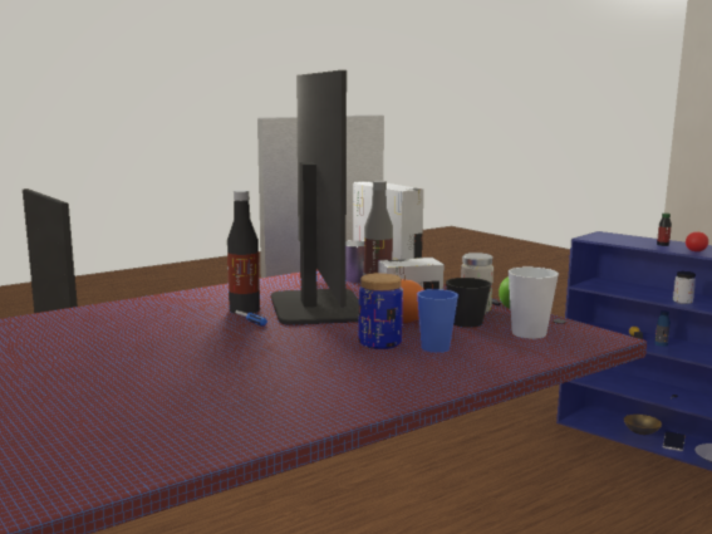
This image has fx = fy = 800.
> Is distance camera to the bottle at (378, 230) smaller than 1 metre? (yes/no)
no
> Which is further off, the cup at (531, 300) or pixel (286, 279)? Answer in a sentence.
Of the cup at (531, 300) and pixel (286, 279), the one farther from the camera is pixel (286, 279).
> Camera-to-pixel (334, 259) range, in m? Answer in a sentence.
The camera sees pixel (334, 259) at a depth of 1.30 metres.
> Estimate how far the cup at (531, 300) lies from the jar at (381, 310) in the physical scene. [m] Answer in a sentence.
Measured point to point, the jar at (381, 310) and the cup at (531, 300) are 0.26 metres apart.
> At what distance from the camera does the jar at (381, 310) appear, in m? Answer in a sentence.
Measured from the camera, the jar at (381, 310) is 1.29 metres away.
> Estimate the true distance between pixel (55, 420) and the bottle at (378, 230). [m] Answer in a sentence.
A string stretched from pixel (55, 420) to the bottle at (378, 230) would measure 0.80 metres.
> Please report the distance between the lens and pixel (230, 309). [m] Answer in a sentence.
The distance between the lens and pixel (230, 309) is 1.52 metres.
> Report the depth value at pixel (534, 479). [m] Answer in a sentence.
The range from the camera to pixel (534, 479) is 2.80 metres.
